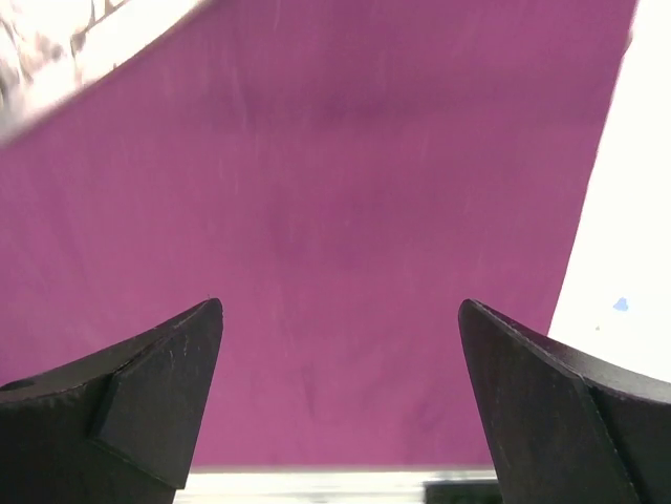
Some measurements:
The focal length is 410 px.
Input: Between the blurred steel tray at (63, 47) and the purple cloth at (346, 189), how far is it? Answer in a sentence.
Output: A straight line from the purple cloth at (346, 189) to the blurred steel tray at (63, 47) would be 15.6 centimeters long.
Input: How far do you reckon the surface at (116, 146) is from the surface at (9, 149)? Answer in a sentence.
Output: Going straight from the surface at (116, 146) to the surface at (9, 149) covers 6.3 centimeters.
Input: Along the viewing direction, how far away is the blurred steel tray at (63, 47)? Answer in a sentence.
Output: Seen from the camera, the blurred steel tray at (63, 47) lies at a depth of 19.7 centimeters.
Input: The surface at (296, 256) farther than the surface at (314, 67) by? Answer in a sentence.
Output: How much farther the surface at (296, 256) is than the surface at (314, 67) from the camera: 6.3 centimeters.
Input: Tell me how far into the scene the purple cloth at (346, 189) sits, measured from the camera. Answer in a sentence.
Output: In this image, the depth of the purple cloth at (346, 189) is roughly 23.6 centimeters.
